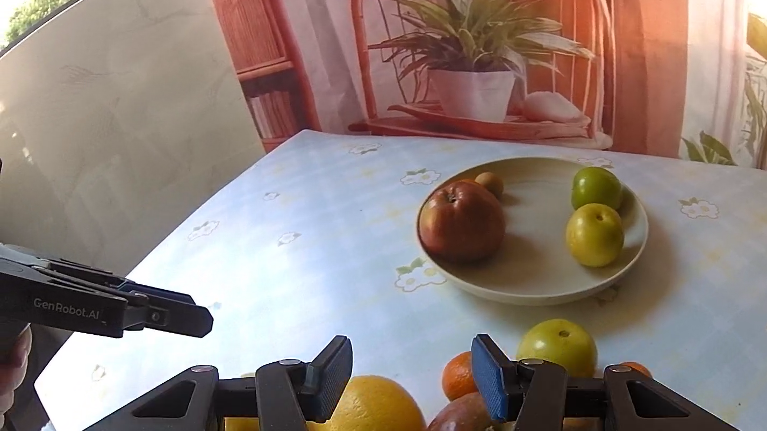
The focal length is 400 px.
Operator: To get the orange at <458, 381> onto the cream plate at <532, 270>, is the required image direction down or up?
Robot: up
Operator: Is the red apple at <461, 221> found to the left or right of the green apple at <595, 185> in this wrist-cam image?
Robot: left
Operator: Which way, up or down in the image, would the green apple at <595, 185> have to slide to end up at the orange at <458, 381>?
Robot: down
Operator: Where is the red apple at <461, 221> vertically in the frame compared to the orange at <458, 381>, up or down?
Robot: up
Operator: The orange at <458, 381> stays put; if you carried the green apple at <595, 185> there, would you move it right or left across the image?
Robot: left
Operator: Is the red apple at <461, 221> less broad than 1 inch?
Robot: No.
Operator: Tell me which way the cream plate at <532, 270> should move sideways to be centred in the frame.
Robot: left
